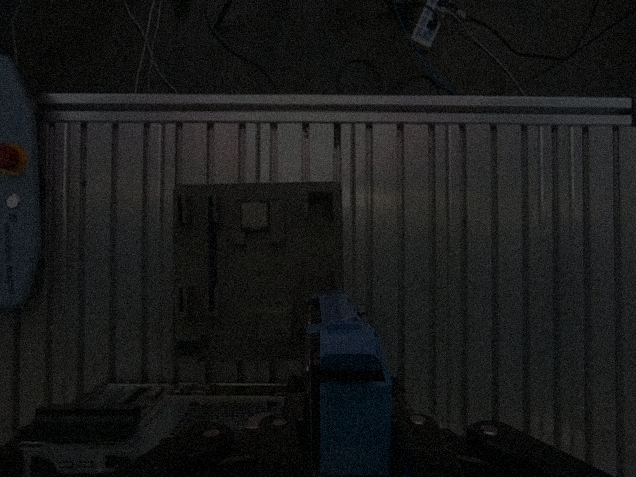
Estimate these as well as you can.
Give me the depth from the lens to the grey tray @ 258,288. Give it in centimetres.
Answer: Roughly 48.4 cm.
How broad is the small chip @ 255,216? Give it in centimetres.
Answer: Roughly 3.2 cm.
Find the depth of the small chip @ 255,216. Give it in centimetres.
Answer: Roughly 47.8 cm.
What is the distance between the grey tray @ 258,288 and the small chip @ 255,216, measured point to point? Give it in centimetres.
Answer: Roughly 8.9 cm.
